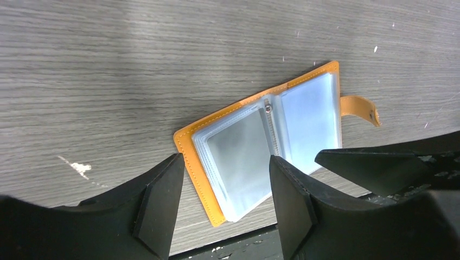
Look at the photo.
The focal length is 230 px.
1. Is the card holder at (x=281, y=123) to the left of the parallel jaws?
No
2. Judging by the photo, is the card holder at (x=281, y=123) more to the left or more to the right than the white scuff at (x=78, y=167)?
right
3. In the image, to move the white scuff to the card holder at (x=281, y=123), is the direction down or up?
up
